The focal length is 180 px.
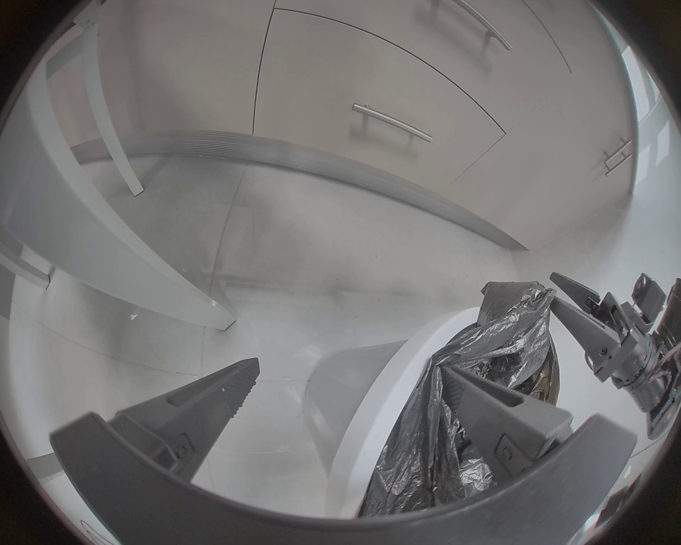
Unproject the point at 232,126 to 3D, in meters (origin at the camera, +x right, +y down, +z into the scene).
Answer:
(-0.198, -0.269, 0.250)

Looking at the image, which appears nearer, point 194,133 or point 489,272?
point 194,133

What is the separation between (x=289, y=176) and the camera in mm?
418

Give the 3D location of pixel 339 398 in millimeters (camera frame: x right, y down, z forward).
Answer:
(-1, 217, 279)

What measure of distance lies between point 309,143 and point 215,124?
185 millimetres

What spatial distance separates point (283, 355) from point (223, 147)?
0.479 m

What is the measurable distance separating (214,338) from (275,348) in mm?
101

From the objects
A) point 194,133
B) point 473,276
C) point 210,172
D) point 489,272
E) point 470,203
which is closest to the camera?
point 194,133

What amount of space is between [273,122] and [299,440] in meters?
0.544

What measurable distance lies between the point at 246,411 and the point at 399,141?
54.4 centimetres

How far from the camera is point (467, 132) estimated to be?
261mm

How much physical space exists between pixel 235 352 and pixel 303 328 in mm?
117

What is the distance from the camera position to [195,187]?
31.7 centimetres

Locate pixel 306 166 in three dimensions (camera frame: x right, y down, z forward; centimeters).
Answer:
(-8.7, -27.2, 42.6)

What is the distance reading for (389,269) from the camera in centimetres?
42.3

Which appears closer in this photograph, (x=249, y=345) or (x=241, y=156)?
(x=249, y=345)

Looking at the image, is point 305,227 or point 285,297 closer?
point 285,297

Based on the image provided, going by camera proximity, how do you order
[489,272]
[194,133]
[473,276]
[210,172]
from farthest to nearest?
[489,272] → [473,276] → [210,172] → [194,133]

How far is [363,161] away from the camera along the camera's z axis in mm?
354

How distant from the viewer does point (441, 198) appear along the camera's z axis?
0.513 m

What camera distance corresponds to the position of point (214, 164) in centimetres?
35.3

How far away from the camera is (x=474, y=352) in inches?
3.39

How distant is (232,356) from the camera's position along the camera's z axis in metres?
0.247
